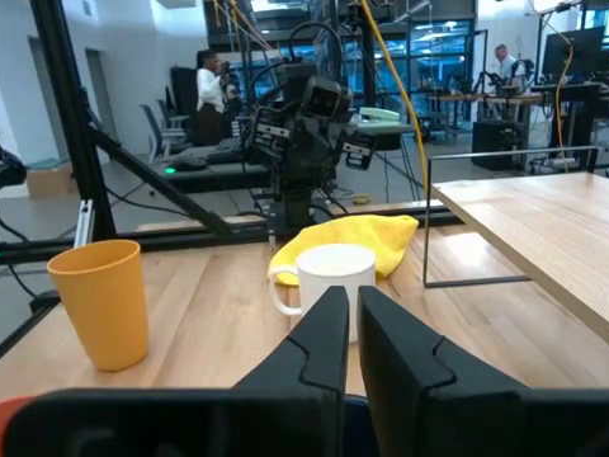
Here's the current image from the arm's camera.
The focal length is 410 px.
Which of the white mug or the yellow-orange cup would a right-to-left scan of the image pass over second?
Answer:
the yellow-orange cup
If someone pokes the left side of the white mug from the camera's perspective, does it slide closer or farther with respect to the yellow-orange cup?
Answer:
farther
